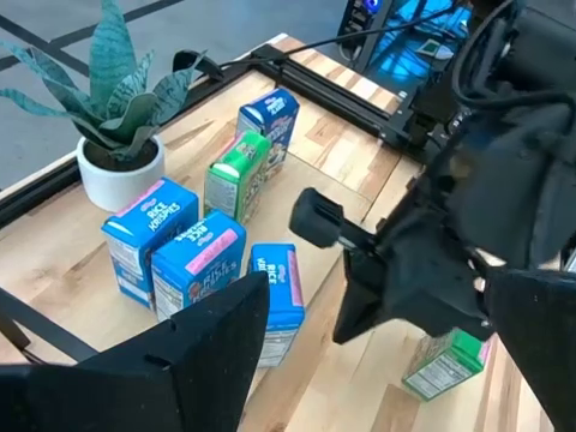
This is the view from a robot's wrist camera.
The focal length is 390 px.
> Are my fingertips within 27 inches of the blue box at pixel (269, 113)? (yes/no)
yes
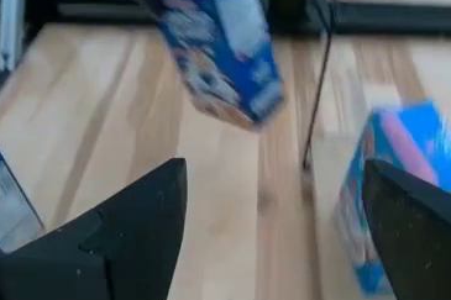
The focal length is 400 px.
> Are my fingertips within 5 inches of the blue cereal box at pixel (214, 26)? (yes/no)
no
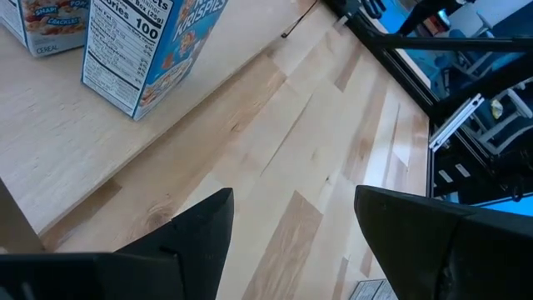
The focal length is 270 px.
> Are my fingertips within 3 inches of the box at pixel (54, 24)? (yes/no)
no
